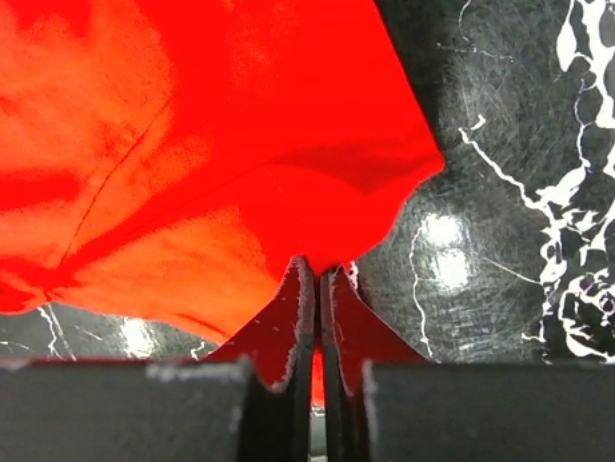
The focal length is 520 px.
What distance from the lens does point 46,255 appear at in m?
0.233

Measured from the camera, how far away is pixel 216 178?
0.690 ft

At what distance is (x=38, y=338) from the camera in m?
0.265

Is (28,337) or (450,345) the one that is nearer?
(450,345)

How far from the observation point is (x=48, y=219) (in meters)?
0.224

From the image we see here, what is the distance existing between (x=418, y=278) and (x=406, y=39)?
98mm

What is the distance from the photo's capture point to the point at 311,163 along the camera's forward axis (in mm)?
204

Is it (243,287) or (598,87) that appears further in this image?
(243,287)

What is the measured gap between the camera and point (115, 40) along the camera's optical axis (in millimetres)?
192

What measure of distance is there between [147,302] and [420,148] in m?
0.136

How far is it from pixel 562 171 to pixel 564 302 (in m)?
0.057

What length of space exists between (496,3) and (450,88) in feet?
0.110

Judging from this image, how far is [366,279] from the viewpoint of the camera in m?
0.227

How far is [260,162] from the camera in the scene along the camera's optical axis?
206 millimetres

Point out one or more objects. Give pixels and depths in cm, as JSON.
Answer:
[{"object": "red shirt", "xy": [132, 78], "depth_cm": 19.9}]

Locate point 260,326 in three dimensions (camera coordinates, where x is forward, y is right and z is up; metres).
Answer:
(0.096, -0.008, -0.017)

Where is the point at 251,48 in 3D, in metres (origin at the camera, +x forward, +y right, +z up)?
(0.191, -0.021, 0.067)

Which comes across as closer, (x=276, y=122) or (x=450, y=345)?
(x=276, y=122)
